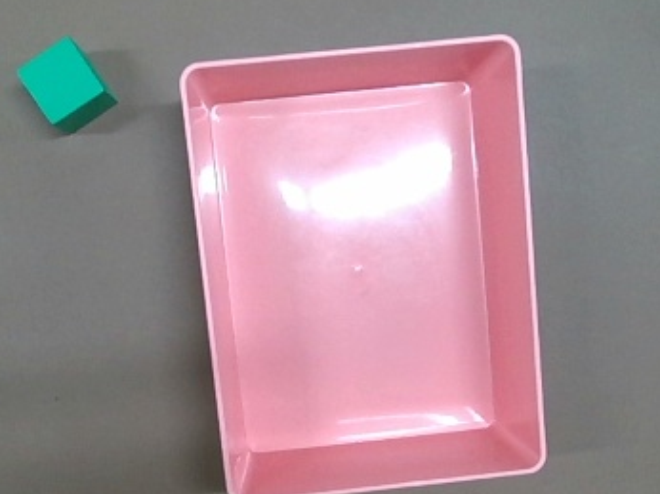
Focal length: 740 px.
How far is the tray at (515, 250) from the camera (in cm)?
55.4
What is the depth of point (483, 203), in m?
0.616
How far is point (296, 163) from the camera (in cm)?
61.5
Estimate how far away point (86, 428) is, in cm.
63.8
